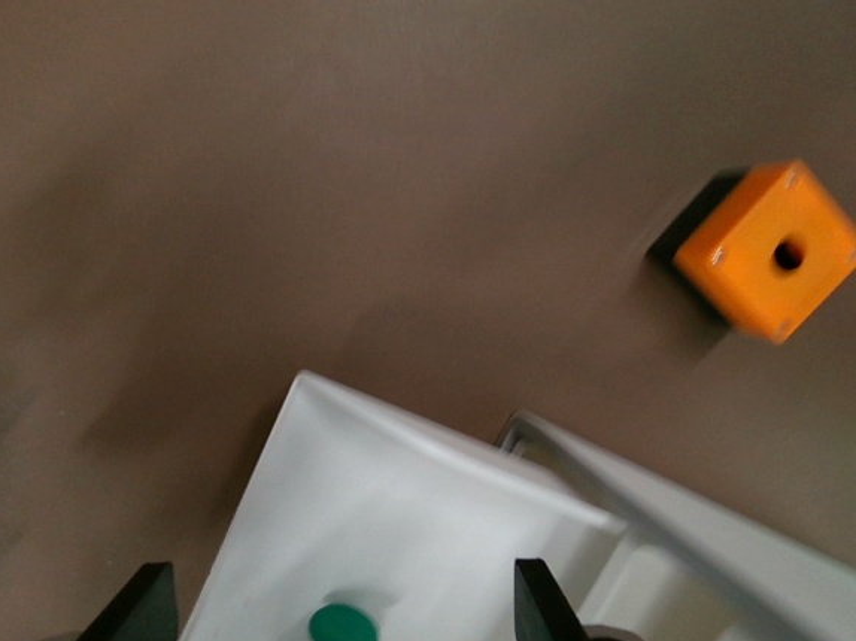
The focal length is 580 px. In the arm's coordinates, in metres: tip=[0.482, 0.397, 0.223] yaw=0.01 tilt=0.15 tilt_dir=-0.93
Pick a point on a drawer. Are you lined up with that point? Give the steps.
Drawer: pixel (394, 506)
Where the gripper would land: (334, 415)
Gap right in the picture ≈ 0.030 m
Gap up in the picture ≈ -0.055 m
Picture right, in the arm's axes = (cos(yaw), sin(yaw)) = (cos(0.01), sin(0.01)) = (1.000, 0.010)
Picture up, in the arm's axes = (-sin(yaw), cos(yaw)) = (-0.010, 1.000)
Move = gap right · picture right + gap up · picture up = 0.030 · (1.000, 0.010) + (-0.055) · (-0.010, 1.000) = (0.031, -0.055) m
Target = tip + move = (0.482, 0.397) + (0.031, -0.055) = (0.513, 0.342) m
Distance to move = √(0.031² + (-0.055)²) = 0.063 m
Lined up (within 0.02 m)? 0.063 ≥ 0.02, so no
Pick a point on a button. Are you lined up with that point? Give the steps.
Button: pixel (342, 634)
Where the gripper would land: (334, 415)
Gap right in the picture ≈ 0.000 m
Gap up in the picture ≈ -0.116 m
Picture right, in the arm's axes = (cos(yaw), sin(yaw)) = (cos(0.01), sin(0.01)) = (1.000, 0.010)
Picture up, in the arm's axes = (-sin(yaw), cos(yaw)) = (-0.010, 1.000)
Move = gap right · picture right + gap up · picture up = 0.000 · (1.000, 0.010) + (-0.116) · (-0.010, 1.000) = (0.001, -0.116) m
Target = tip + move = (0.482, 0.397) + (0.001, -0.116) = (0.483, 0.281) m
Distance to move = √(0.001² + (-0.116)²) = 0.116 m
Lined up (within 0.02 m)? 0.116 ≥ 0.02, so no
